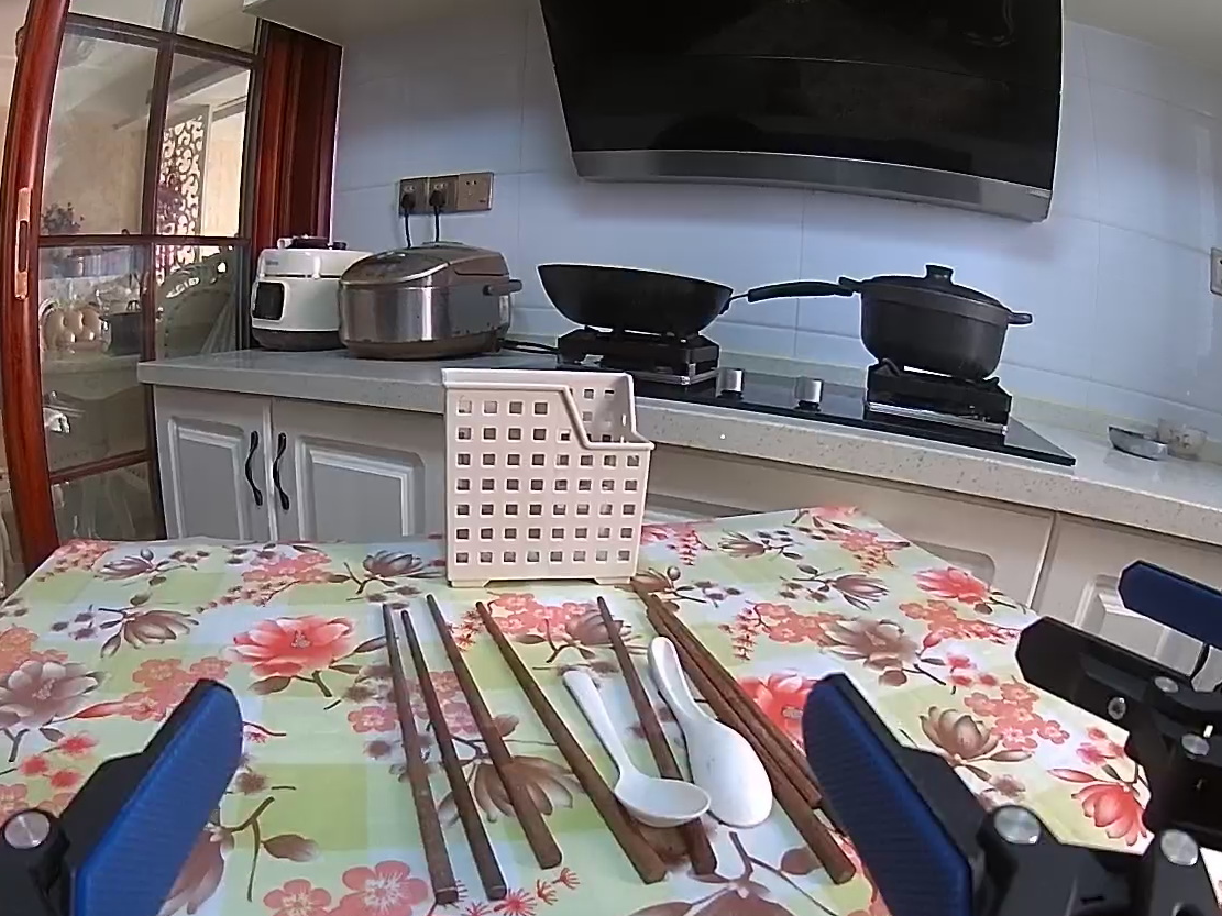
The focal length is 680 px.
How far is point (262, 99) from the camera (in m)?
1.437
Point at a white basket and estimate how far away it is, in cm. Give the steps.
Pixel: (547, 459)
Edges: (447, 477), (648, 472)
Size in the image = sqrt((648 - 447)**2 + (477 - 472)**2) = 201 px
Actual size ~ 14.0 cm
Depth = focal length * actual size / size in the image = 680 * 14.0 / 201 = 47.4 cm
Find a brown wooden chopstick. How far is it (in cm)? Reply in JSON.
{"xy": [645, 860], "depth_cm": 23.5}
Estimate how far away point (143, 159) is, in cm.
123.1
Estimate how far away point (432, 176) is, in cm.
145.9
